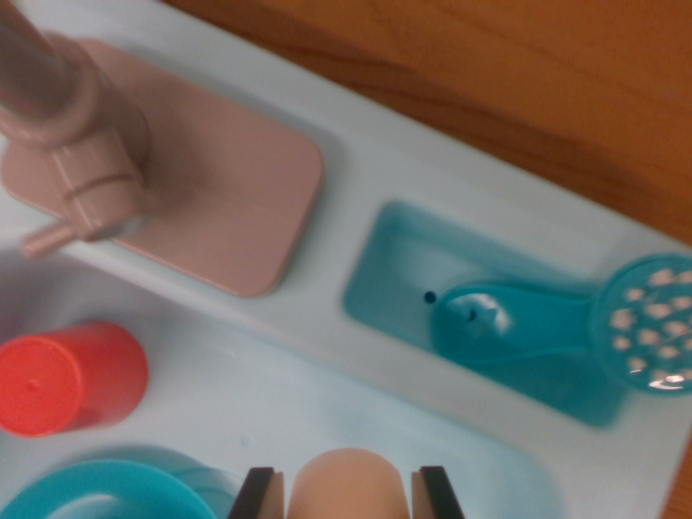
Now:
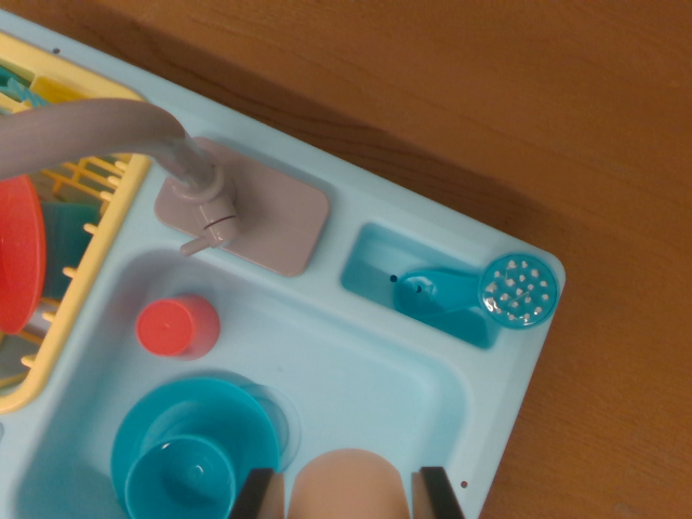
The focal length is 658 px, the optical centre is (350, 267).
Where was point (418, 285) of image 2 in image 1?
[472, 310]
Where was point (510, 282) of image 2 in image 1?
[661, 310]
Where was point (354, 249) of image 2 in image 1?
[367, 247]
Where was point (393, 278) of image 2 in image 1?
[429, 297]
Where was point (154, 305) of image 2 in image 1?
[10, 346]
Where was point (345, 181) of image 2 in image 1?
[353, 127]
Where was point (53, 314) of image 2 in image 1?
out of view
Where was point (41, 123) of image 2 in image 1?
out of view
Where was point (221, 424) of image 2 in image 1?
out of view
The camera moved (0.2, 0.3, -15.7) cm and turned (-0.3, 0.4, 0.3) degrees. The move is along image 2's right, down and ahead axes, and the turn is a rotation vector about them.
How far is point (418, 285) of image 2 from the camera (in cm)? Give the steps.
In image 1: (472, 310)
Lens distortion: small
With the camera's turn undone = (472, 310) rotated by (0.3, -0.4, -0.3) degrees = (467, 306)
Parallax in x = 467 − 418 = 49 px
Pixels from centre = 467 − 350 = 117 px
Depth = (focal length × move right − pixels from centre × move ahead) / parallax = (658 × 0.2 − 117 × (-15.7)) / 49 = (131.6 − (-1836.9)) / 49 = 1968.5 / 49 = 40.2 cm
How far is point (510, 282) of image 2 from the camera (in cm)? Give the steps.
In image 1: (661, 310)
Lens distortion: small
With the camera's turn undone = (661, 310) rotated by (0.3, -0.4, -0.3) degrees = (656, 305)
Parallax in x = 656 − 510 = 146 px
Pixels from centre = 656 − 350 = 306 px
Depth = (focal length × move right − pixels from centre × move ahead) / parallax = (658 × 0.2 − 306 × (-15.7)) / 146 = (131.6 − (-4804.2)) / 146 = 4935.8 / 146 = 33.8 cm
